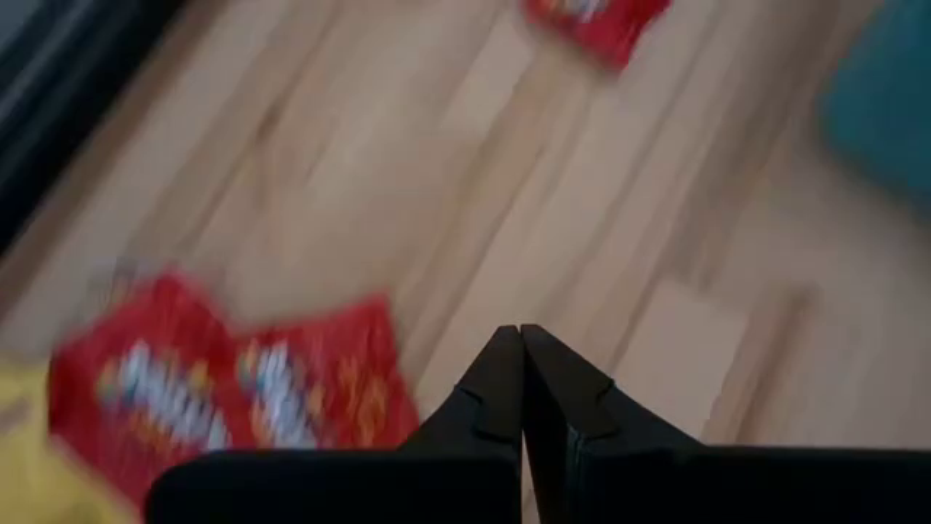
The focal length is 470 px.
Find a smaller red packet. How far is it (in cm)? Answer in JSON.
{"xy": [322, 383], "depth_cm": 18.6}
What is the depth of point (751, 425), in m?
0.19
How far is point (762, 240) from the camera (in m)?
0.20
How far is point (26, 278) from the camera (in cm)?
19.6
